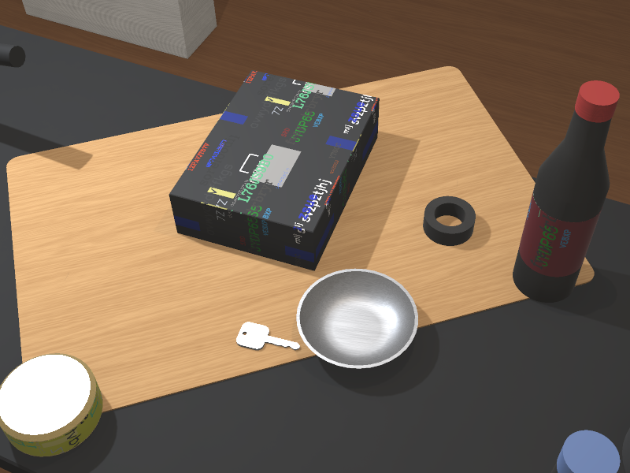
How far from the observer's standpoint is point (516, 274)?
804 mm

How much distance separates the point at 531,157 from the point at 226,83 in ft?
2.557

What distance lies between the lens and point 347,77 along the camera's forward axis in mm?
2124

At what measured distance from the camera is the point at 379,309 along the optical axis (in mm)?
791

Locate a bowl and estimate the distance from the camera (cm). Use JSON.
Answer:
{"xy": [357, 318], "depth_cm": 78.4}

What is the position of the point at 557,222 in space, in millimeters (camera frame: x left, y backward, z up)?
(-208, -715, 12)

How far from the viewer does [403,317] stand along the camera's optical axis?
2.542 ft

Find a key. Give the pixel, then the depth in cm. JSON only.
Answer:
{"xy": [260, 337], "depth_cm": 77.4}

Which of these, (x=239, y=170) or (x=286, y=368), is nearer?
(x=286, y=368)

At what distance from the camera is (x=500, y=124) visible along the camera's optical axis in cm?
199.5

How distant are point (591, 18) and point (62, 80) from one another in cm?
167.8

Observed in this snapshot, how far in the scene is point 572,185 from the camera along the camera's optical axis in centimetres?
68.6

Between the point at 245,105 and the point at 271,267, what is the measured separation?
191 millimetres

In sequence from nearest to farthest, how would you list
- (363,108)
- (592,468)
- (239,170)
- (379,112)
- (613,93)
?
(592,468) → (613,93) → (239,170) → (363,108) → (379,112)

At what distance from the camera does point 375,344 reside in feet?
2.509

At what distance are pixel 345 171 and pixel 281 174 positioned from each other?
0.065 m

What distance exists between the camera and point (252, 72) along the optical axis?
3.093 ft

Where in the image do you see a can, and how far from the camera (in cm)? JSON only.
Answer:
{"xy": [50, 404], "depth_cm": 69.6}

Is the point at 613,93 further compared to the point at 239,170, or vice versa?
the point at 239,170

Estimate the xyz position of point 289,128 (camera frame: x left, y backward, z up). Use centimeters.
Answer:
(2.7, -87.9, 11.4)
